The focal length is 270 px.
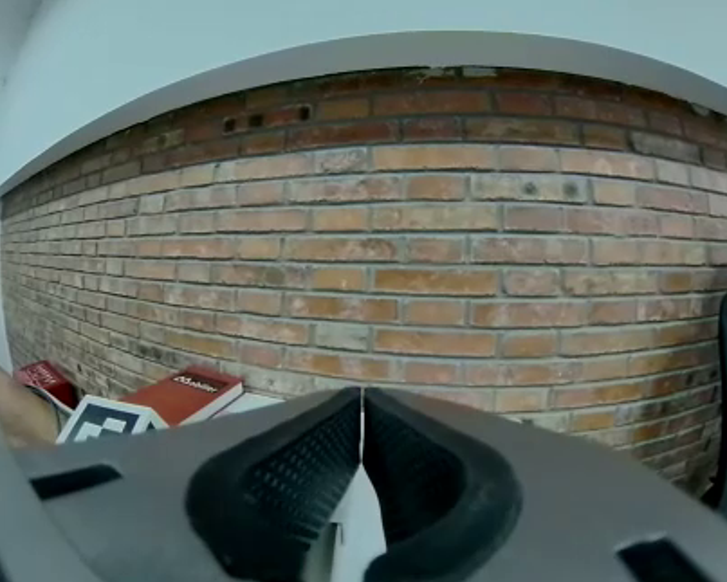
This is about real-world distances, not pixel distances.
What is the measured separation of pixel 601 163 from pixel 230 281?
80.1cm

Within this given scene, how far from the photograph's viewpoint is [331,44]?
0.329 meters

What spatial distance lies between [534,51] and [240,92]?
0.614m

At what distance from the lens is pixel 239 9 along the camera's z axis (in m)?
0.331

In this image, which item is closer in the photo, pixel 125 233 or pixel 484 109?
pixel 484 109

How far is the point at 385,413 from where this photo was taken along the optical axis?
9.8 cm

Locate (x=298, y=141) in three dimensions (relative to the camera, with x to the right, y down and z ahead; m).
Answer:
(-0.135, -0.301, 0.492)

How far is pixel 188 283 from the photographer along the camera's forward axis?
59.5 cm

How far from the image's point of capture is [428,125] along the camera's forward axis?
0.439m

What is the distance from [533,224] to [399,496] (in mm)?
487

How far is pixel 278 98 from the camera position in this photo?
0.485m

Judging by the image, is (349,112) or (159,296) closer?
(349,112)

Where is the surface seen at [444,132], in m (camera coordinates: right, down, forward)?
(0.151, -0.289, 0.435)

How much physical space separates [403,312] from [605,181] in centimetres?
46.7

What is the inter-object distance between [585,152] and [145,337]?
3.723 ft

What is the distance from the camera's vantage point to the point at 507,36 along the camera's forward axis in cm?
27.6

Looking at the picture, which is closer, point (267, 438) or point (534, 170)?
point (267, 438)

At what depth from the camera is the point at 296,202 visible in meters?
0.512

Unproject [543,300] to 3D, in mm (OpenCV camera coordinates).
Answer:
(327, 25, 447)

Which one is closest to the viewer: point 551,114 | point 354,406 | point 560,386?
point 354,406

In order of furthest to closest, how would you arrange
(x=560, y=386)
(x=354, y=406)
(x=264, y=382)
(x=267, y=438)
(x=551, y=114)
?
1. (x=264, y=382)
2. (x=560, y=386)
3. (x=551, y=114)
4. (x=354, y=406)
5. (x=267, y=438)

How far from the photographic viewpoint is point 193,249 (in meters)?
0.578

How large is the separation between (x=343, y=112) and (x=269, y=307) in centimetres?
42.5
